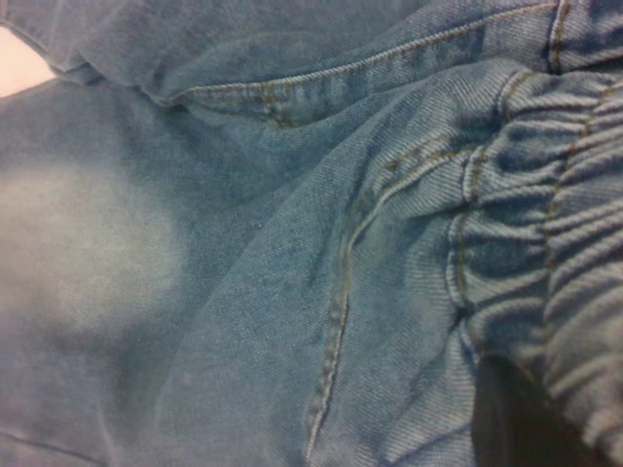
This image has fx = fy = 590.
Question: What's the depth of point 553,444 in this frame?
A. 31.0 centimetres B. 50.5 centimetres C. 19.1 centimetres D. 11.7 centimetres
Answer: D.

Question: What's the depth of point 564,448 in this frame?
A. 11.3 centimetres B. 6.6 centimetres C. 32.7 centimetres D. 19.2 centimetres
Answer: A.

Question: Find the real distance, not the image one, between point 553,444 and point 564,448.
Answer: 0.4 centimetres

